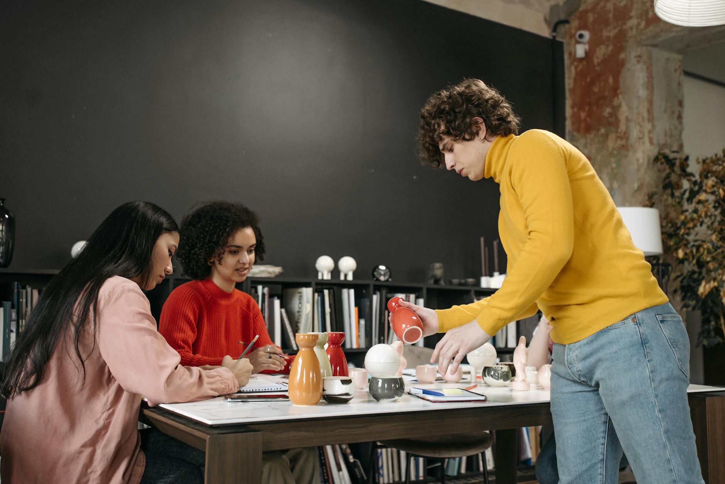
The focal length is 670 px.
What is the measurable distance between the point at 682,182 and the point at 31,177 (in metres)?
4.42

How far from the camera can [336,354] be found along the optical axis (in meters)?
2.00

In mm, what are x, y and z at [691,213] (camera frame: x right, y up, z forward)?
(2332, 205, 4719)

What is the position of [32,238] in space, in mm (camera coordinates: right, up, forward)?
(-1643, 17, 3320)

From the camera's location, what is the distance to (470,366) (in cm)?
267

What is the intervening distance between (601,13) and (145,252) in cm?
465

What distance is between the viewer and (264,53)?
13.5 ft

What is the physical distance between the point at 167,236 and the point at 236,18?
242cm

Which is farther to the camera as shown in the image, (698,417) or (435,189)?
(435,189)

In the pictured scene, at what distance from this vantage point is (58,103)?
11.3 ft

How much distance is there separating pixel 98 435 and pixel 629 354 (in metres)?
1.32

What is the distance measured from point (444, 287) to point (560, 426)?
8.43ft

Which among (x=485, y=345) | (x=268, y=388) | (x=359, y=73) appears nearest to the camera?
(x=268, y=388)

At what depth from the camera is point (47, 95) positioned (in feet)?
11.2

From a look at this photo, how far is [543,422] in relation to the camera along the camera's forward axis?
1.84 m

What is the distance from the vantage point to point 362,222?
14.4 ft

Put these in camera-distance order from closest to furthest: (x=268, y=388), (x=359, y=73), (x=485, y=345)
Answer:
(x=268, y=388) < (x=485, y=345) < (x=359, y=73)

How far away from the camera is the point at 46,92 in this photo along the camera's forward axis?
3416mm

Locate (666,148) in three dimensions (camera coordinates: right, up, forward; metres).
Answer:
(2.32, 0.72, 5.08)

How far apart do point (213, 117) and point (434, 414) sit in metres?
2.76

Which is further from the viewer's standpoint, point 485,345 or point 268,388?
point 485,345

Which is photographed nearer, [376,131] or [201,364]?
[201,364]

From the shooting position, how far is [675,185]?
4.91 meters
